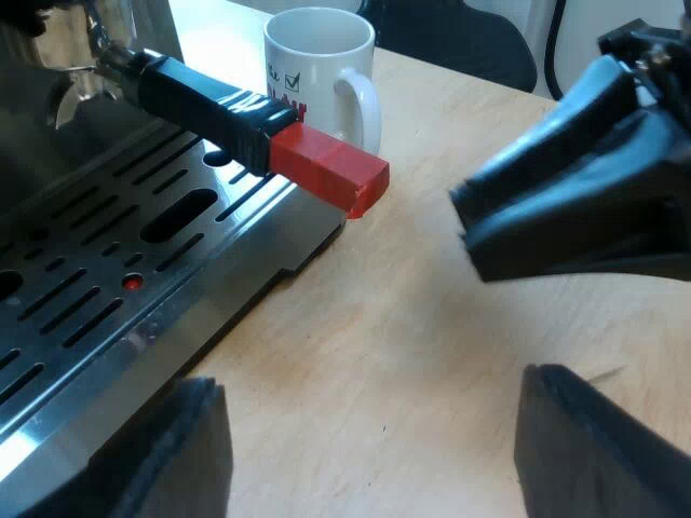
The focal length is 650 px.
Query: In this image, which is closer: the white mug @ (319, 66) or the drip tray @ (108, 248)?
Result: the drip tray
Query: How far is the red block @ (329, 167) from where the picture was taken?
Result: 25.2 centimeters
Query: Estimate the camera's range to pixel (275, 315).
Result: 40.3 centimeters
Query: Does pixel (609, 144) fall at a range of less than 45 centimeters from the camera? (Y/N)
Result: Y
Query: Find out if pixel (126, 229) is farther than 20 centimeters from the camera
(Y/N)
Result: Y
